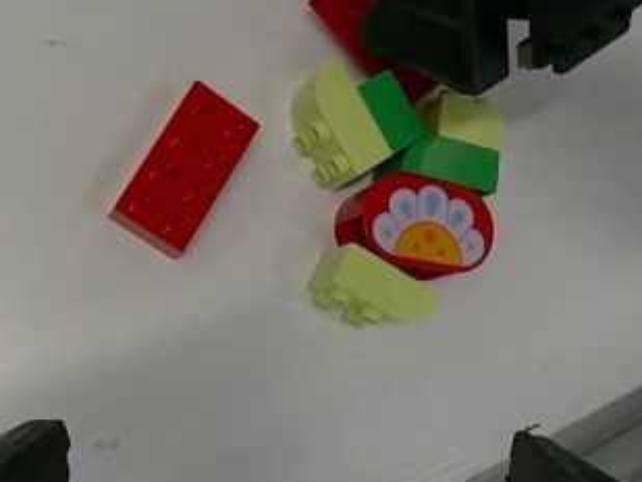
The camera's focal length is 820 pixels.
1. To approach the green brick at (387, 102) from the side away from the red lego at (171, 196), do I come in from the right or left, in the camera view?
Right
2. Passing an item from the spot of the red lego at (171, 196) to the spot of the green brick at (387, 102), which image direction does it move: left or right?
Right
